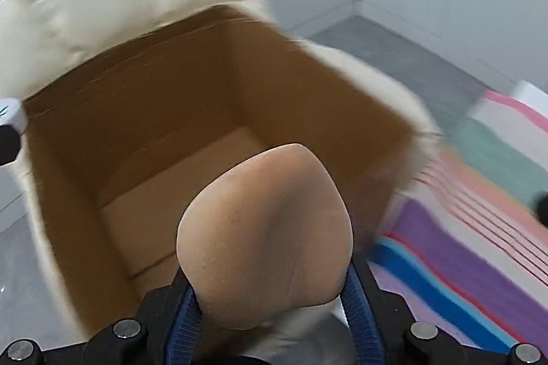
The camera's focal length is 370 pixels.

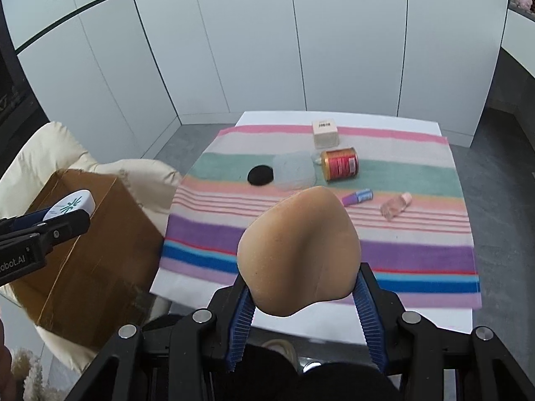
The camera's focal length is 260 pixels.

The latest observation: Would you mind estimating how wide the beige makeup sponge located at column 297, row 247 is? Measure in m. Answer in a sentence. The beige makeup sponge located at column 297, row 247 has a width of 0.050 m.
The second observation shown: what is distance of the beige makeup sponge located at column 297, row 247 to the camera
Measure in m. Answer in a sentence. The estimated depth of the beige makeup sponge located at column 297, row 247 from the camera is 0.095 m.
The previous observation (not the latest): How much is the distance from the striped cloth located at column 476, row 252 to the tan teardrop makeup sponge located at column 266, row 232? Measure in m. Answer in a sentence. A string stretched from the striped cloth located at column 476, row 252 to the tan teardrop makeup sponge located at column 266, row 232 would measure 0.373 m.
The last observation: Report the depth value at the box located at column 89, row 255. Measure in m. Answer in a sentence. The camera sees the box located at column 89, row 255 at a depth of 0.290 m.
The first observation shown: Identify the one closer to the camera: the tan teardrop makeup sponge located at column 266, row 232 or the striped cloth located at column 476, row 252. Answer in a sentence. Of the tan teardrop makeup sponge located at column 266, row 232 and the striped cloth located at column 476, row 252, the camera is closer to the tan teardrop makeup sponge.
